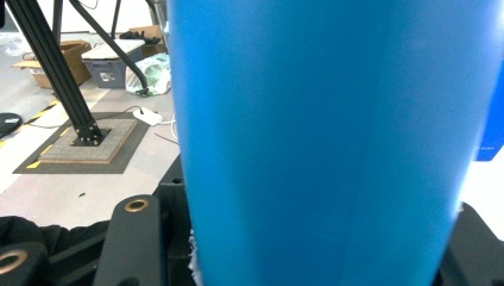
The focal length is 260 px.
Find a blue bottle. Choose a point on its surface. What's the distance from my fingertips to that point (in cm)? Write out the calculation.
Where the fingertips would meet: at (271, 162), depth ≈ 11.2 cm
Blue bottle: at (333, 91), depth ≈ 4.2 cm
Ahead = object depth − fingertip depth = 4.2 − 11.2 = -7.0 cm
Right of the fingertips ≈ 0.4 cm
Down from the fingertips ≈ -1.7 cm
Total distance = √(ahead² + right² + down²) = √((-7.0)² + 0.4² + (-1.7)²) = 7.2 cm
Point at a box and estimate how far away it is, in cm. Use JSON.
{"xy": [74, 48], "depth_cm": 222.1}
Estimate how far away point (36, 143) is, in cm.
157.3
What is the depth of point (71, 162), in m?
1.425
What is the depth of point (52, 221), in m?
1.122
